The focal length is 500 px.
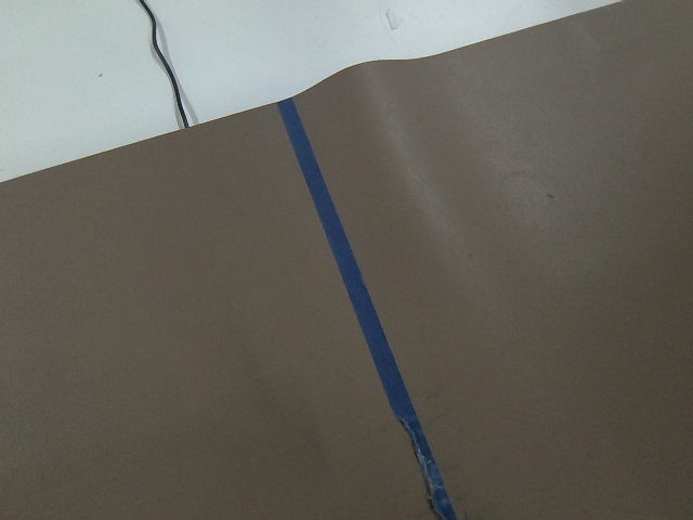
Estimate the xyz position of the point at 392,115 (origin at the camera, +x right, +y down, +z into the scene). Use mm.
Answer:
(28, -90, 306)

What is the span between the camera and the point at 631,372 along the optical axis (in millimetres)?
248

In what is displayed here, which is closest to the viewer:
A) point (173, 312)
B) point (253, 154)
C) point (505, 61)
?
point (173, 312)

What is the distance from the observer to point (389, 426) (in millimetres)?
242

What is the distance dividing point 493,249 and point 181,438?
186mm

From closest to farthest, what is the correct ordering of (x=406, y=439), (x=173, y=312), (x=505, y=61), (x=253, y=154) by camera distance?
(x=406, y=439) < (x=173, y=312) < (x=253, y=154) < (x=505, y=61)

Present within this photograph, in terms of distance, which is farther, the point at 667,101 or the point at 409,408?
the point at 667,101

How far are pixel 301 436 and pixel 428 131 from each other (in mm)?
187

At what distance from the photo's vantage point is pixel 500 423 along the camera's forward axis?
24.1 centimetres

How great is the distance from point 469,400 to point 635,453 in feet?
0.259

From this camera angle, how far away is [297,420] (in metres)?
0.244

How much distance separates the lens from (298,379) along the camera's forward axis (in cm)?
25.1

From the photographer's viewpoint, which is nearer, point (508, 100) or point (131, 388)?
point (131, 388)

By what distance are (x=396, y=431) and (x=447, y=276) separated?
84mm

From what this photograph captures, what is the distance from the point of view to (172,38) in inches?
18.55

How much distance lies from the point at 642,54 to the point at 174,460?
14.34 inches

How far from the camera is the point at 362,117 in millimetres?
305

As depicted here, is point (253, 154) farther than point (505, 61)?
No

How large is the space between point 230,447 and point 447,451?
4.06 inches

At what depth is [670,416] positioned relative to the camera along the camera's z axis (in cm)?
24.0

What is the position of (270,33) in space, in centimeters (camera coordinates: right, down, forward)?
(-7.2, -21.6, 47.3)

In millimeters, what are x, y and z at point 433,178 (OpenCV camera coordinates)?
(50, -49, 291)

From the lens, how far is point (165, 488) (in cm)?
23.4
